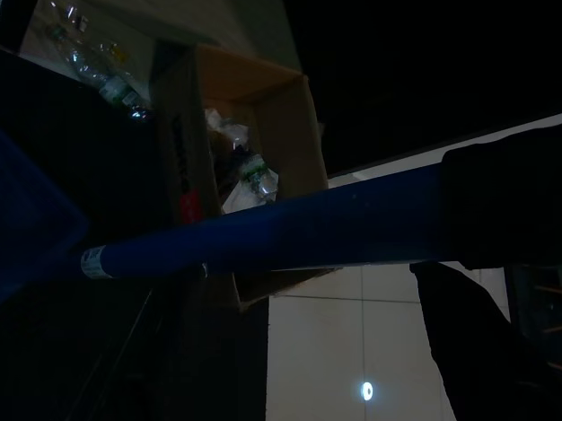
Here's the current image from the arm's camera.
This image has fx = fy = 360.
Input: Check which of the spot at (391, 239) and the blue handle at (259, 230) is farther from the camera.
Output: The blue handle at (259, 230).
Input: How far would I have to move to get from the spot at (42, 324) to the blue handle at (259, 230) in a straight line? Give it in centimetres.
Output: 47.4 cm.
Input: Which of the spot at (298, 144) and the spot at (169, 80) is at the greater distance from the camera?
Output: The spot at (298, 144).
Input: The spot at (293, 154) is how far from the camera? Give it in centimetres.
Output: 74.0 cm.
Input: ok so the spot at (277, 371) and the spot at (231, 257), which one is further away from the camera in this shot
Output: The spot at (277, 371).
